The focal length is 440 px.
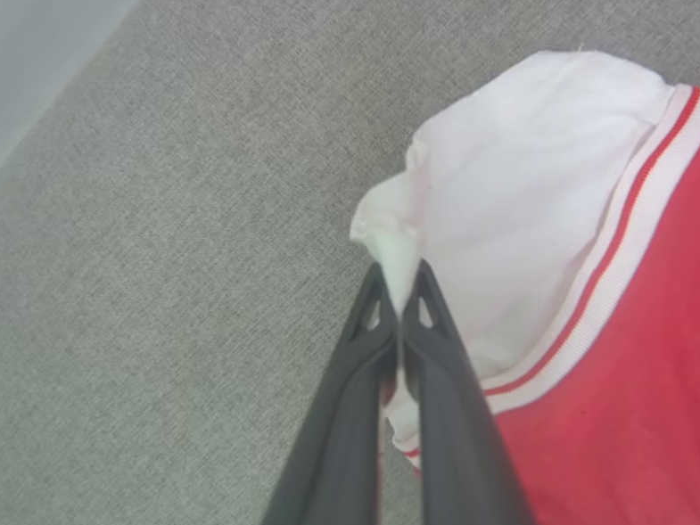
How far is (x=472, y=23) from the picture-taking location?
0.514 feet

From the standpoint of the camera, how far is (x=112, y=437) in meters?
0.195

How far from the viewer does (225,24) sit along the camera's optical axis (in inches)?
7.34

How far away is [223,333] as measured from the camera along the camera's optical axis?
182 millimetres

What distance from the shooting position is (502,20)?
0.154m

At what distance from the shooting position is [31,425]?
0.676 feet

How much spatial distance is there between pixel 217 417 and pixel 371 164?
0.116 m

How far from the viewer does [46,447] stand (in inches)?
8.02

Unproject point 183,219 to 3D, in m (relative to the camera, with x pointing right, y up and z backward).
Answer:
(-0.067, 0.018, -0.188)

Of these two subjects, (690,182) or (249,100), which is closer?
(690,182)

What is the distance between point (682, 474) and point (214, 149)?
8.53 inches

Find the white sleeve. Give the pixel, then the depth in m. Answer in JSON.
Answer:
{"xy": [530, 199], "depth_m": 0.149}

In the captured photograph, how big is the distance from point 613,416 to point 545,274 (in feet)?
0.186

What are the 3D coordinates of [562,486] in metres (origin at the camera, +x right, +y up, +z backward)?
(0.077, -0.082, -0.151)

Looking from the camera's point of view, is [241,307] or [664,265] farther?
[241,307]

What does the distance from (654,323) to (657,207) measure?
0.140 feet

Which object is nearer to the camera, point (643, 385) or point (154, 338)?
point (643, 385)

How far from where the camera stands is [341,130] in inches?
6.69
